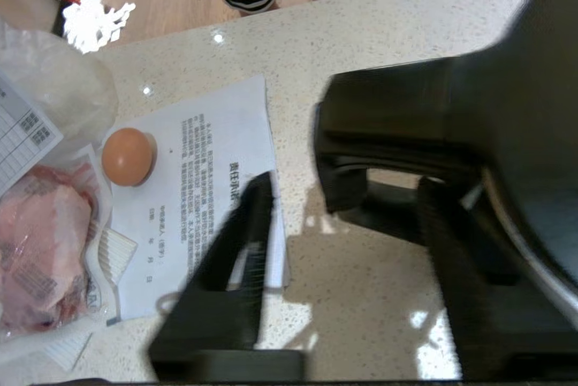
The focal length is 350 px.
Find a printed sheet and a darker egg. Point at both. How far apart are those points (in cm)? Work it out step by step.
Printed sheet: at (213, 160), depth ≈ 33.4 cm
Darker egg: at (127, 156), depth ≈ 32.9 cm
Offset in the image plane ≈ 8.1 cm
Depth offset = 33.4 - 32.9 = 0.5 cm
Total distance = sqrt(offset in the image plane^2 + depth offset^2) = sqrt(8.1^2 + 0.5^2) = 8.1 cm
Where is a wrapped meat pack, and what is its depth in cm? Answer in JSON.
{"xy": [37, 251], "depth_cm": 31.2}
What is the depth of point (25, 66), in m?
0.36
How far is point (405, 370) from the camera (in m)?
0.24
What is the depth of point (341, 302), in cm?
26.3
